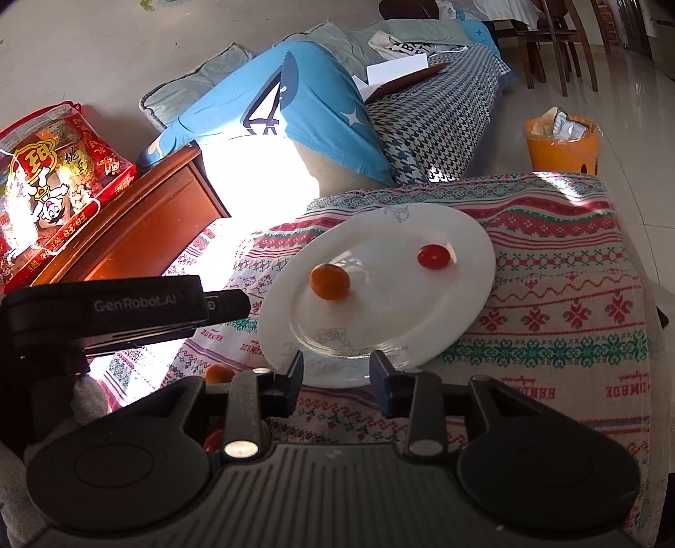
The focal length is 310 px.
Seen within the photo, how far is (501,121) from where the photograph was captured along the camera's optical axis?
4.015 feet

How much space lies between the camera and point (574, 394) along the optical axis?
0.121 m

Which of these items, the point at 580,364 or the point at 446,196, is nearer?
the point at 580,364

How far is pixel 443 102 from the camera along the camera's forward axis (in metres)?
0.626

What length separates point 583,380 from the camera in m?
0.123

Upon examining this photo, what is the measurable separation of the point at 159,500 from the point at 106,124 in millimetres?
981

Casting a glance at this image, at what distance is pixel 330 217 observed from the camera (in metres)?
0.375

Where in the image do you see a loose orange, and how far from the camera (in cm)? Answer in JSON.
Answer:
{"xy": [220, 372], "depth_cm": 22.6}

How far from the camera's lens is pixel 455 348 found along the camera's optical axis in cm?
18.3

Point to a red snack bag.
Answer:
(55, 168)

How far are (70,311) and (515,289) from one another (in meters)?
0.237

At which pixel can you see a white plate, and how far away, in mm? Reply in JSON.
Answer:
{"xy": [404, 307], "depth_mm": 223}

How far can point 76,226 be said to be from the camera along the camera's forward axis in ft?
1.607

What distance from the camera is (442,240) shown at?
9.98 inches

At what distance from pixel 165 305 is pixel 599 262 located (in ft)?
0.835

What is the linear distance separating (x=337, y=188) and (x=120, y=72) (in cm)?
84.4

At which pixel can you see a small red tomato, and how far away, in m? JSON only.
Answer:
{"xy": [433, 256], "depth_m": 0.231}

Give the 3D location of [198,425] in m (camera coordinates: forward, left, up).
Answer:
(0.070, 0.034, -0.036)

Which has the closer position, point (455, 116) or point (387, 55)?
point (455, 116)

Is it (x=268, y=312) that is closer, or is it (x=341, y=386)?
(x=341, y=386)

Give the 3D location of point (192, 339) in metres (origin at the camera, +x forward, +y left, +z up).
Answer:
(0.313, 0.152, -0.060)
